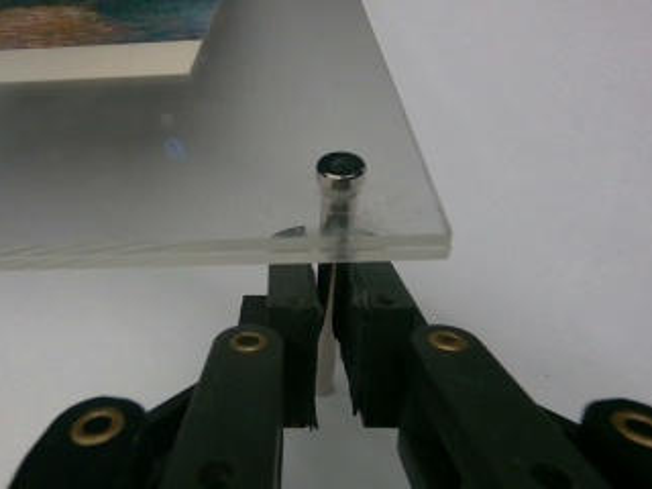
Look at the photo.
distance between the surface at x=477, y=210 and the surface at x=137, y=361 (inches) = 4.7
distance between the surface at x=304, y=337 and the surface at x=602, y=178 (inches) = 5.6
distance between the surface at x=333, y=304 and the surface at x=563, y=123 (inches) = 5.7
